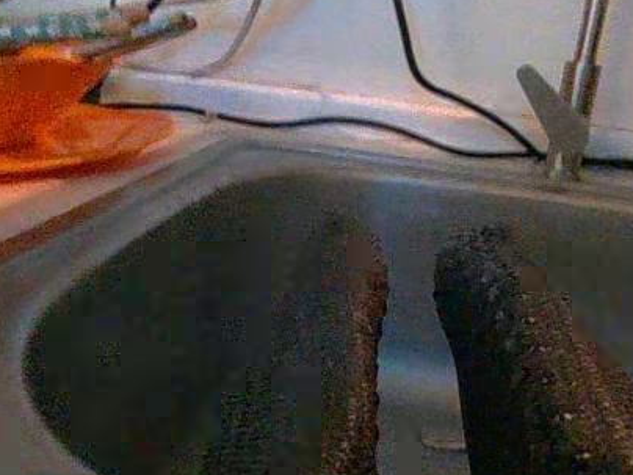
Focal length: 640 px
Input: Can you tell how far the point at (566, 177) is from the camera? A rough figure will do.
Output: 46 centimeters
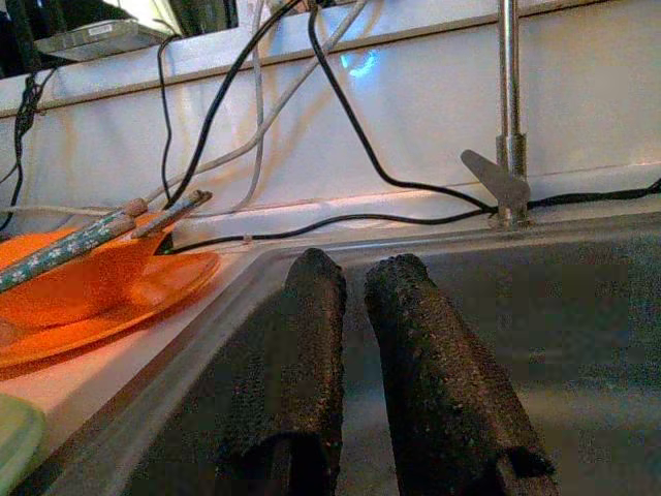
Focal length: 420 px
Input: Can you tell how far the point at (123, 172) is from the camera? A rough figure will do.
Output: 51 centimeters
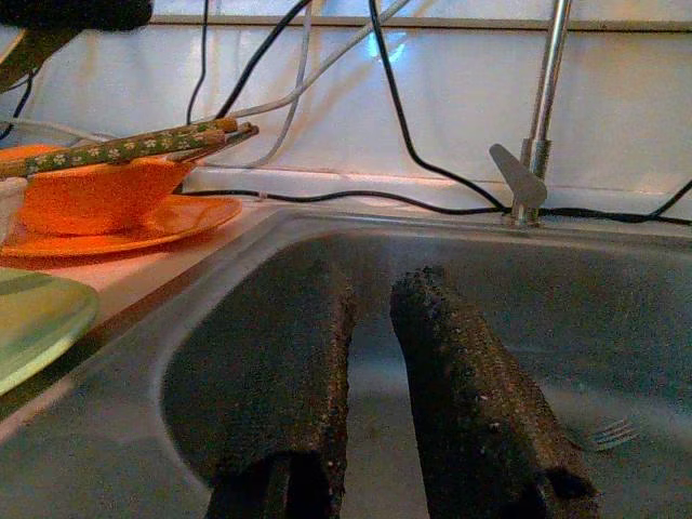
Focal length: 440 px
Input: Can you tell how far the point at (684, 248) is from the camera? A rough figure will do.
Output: 40 centimeters
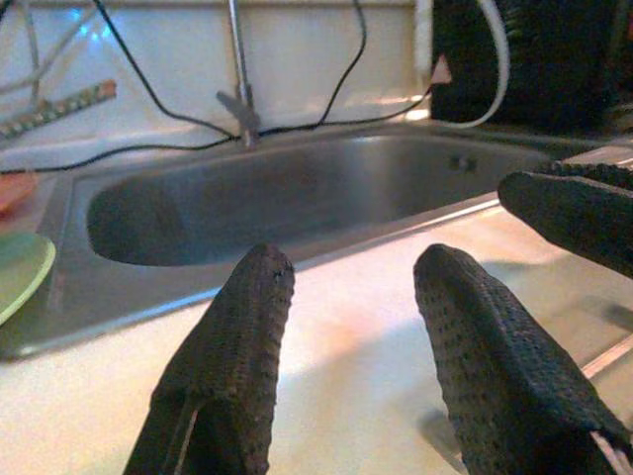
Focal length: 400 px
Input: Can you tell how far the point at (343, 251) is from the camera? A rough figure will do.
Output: 22 centimeters
